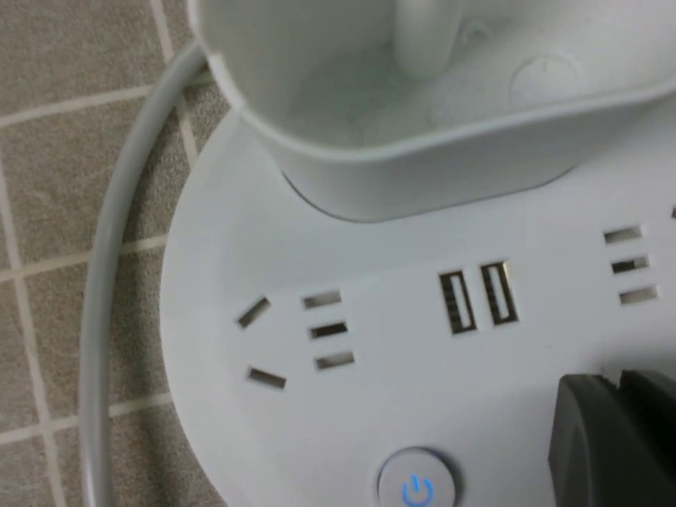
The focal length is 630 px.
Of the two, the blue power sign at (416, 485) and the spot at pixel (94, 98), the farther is the spot at pixel (94, 98).
